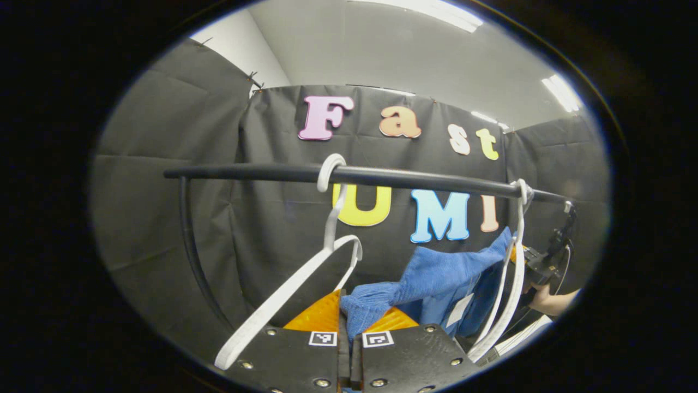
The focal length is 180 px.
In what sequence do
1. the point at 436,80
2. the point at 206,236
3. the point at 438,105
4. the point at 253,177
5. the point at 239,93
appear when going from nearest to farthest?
the point at 253,177 < the point at 206,236 < the point at 239,93 < the point at 438,105 < the point at 436,80

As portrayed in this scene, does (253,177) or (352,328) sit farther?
(253,177)

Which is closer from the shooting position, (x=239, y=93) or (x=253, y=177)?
(x=253, y=177)

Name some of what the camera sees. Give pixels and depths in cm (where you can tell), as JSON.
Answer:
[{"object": "black rail", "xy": [415, 179], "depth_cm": 14.7}, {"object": "white hanger", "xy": [512, 283]}, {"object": "blue ribbed garment", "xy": [436, 279]}]

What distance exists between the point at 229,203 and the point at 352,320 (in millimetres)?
896

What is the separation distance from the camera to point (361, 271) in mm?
791

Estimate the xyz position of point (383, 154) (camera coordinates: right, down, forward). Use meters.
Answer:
(0.184, -0.271, 0.877)

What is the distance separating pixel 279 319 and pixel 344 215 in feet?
2.587

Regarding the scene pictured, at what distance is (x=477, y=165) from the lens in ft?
2.931

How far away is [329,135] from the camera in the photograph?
2.789ft

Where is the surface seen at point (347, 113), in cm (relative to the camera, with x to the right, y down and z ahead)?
(-0.7, -54.5, 86.2)

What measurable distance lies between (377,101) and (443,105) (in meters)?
0.498

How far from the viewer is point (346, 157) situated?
85.9 centimetres

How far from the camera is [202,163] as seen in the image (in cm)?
56.5

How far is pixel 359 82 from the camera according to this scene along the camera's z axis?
2215mm

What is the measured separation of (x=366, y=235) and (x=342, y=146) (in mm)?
526

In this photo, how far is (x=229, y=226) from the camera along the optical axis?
722 millimetres

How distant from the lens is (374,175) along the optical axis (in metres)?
0.145
